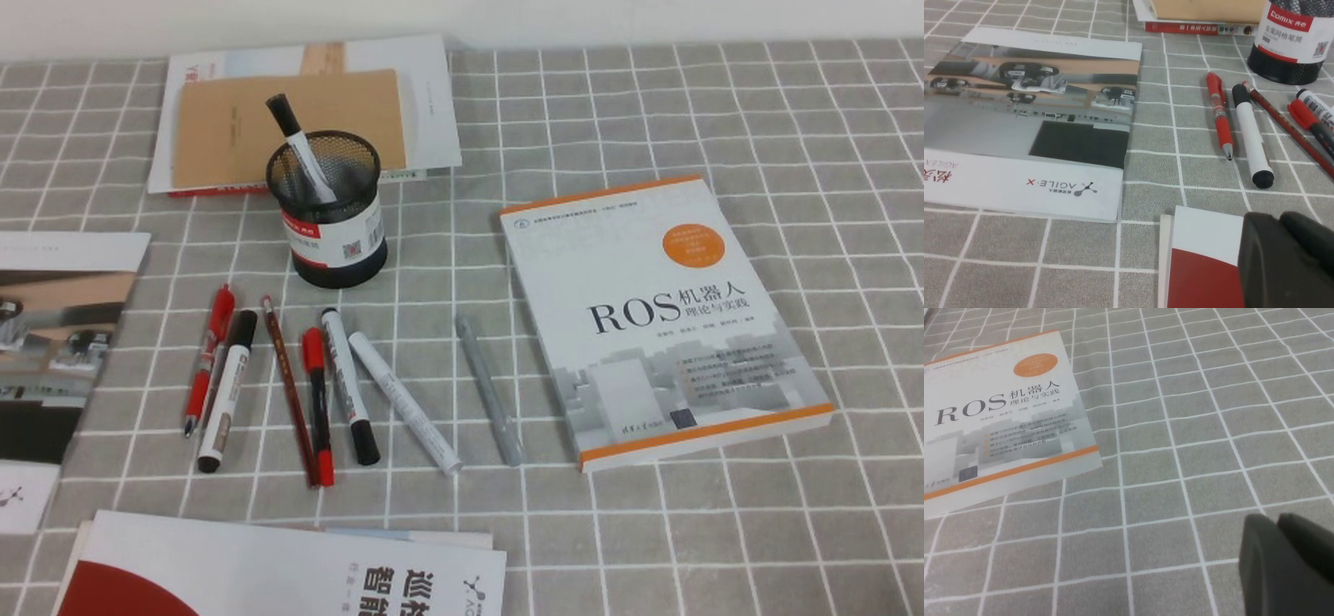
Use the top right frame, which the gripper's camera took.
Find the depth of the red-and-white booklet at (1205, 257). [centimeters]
24.8 centimeters.
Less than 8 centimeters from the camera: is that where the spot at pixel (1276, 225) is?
Nope.
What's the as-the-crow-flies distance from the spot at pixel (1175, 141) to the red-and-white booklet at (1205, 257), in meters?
0.123 meters.
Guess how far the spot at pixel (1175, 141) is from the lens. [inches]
13.5 inches.
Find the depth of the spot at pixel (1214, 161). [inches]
12.9 inches.
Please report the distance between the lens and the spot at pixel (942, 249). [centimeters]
24.5 centimeters.
